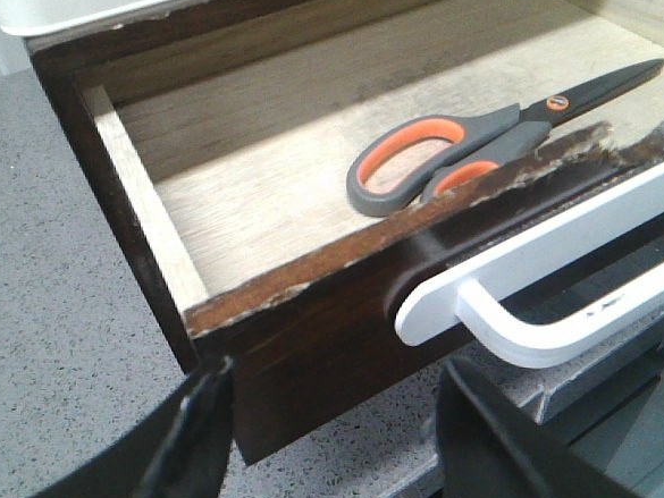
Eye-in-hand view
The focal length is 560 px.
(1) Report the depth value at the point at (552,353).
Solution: 155mm
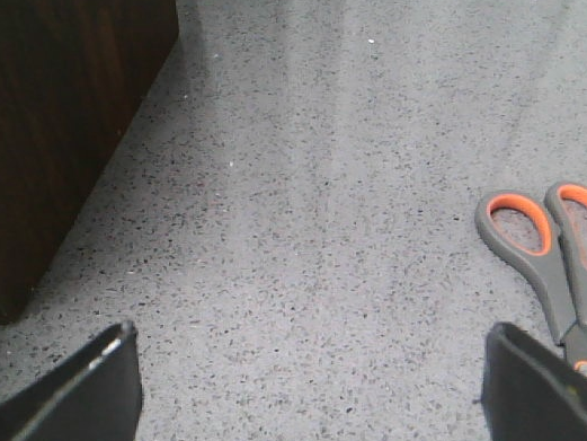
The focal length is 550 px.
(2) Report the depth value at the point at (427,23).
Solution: 444mm
